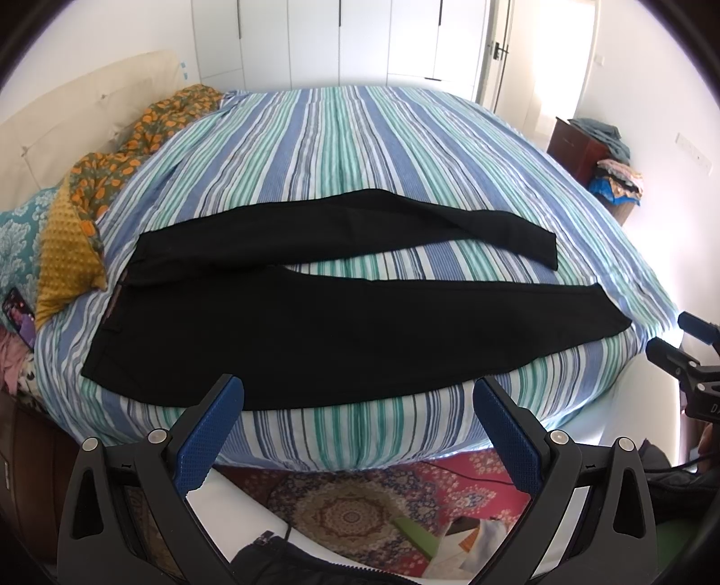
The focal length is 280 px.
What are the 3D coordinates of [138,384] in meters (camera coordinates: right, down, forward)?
(-0.303, 0.120, 0.288)

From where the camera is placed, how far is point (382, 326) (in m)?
0.36

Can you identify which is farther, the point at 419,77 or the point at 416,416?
the point at 419,77

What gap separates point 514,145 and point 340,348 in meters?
1.09

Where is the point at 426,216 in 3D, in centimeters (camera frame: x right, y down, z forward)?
(13.7, -15.7, 51.3)

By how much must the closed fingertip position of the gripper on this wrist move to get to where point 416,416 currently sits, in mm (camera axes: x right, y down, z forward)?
(69, 100, 163)

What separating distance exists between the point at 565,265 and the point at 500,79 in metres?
2.76

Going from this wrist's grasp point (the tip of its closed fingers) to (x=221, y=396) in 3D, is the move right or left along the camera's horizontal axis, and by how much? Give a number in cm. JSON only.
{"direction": "left", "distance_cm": 4.9}

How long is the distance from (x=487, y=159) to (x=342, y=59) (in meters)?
1.84

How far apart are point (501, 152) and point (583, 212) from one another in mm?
360

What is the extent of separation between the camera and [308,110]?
1033mm

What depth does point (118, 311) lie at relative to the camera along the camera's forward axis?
0.37 metres

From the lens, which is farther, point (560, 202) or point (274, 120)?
point (274, 120)

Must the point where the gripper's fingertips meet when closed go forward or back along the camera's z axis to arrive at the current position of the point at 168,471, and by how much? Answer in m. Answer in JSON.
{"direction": "back", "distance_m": 0.079}

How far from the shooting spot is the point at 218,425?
8.4 centimetres

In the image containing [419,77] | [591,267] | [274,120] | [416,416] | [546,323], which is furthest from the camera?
[419,77]

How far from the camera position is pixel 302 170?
0.65 meters

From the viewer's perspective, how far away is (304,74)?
174.1cm

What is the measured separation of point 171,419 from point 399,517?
62.8cm

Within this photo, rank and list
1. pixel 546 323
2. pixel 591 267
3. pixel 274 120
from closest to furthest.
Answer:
pixel 546 323, pixel 591 267, pixel 274 120

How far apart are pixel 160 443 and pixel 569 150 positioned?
240.7cm

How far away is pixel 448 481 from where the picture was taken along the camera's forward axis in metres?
0.63

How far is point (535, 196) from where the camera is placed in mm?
625

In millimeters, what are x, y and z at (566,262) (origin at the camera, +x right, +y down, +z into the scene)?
(455, -78, 475)

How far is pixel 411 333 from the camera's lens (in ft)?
1.17

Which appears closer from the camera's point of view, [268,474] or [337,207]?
[337,207]

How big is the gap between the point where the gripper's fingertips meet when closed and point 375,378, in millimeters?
195
